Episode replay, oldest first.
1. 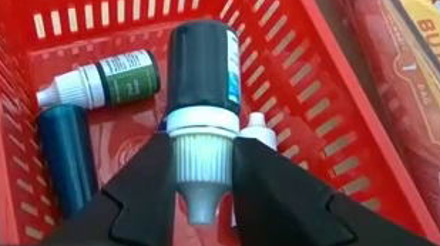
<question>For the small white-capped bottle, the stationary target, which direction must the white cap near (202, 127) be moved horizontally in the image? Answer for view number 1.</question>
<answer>Left.</answer>
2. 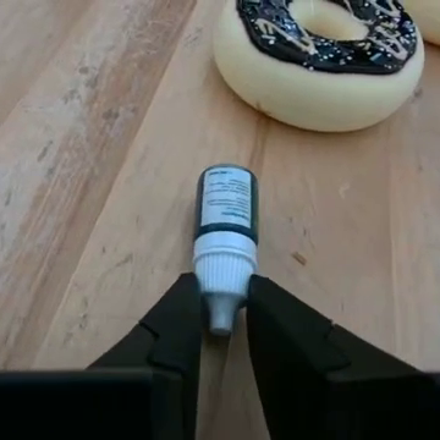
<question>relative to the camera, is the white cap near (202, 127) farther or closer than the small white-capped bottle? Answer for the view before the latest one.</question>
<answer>Closer.</answer>
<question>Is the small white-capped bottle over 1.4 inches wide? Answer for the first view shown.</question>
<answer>No.</answer>
